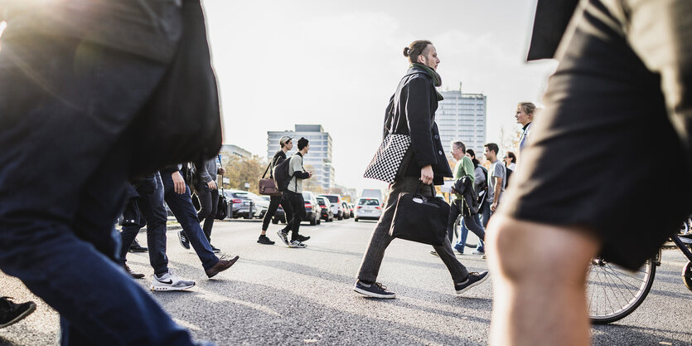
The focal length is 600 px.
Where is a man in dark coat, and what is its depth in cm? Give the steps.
Location: (416, 165)
Edges: (394, 297), (423, 41)
Size in pixels = sqrt((423 - 394)^2 + (297 - 41)^2) = 258 px
Real size: about 176.7 cm
Depth = focal length * real size / size in pixels = 600 * 176.7 / 258 = 410.9 cm
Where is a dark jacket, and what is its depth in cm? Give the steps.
Location: (418, 124)
Edges: (408, 69), (435, 184)
Size in pixels = sqrt((435 - 408)^2 + (184 - 69)^2) = 118 px
Real size: about 80.9 cm
Depth = focal length * real size / size in pixels = 600 * 80.9 / 118 = 411.4 cm
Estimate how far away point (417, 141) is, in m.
4.018
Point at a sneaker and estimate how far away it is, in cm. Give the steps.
Location: (170, 282)
Edges: (152, 281), (194, 284)
Size in pixels = sqrt((194 - 152)^2 + (284 - 281)^2) = 42 px
Real size: about 29.6 cm
Depth = focal length * real size / size in pixels = 600 * 29.6 / 42 = 422.9 cm
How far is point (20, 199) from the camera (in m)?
1.780
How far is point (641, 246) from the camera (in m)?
1.685
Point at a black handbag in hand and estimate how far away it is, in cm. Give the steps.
Location: (420, 218)
Edges: (394, 211), (446, 226)
Size in pixels = sqrt((446 - 394)^2 + (226 - 211)^2) = 54 px
Real size: about 34.8 cm
Depth = focal length * real size / size in pixels = 600 * 34.8 / 54 = 386.7 cm
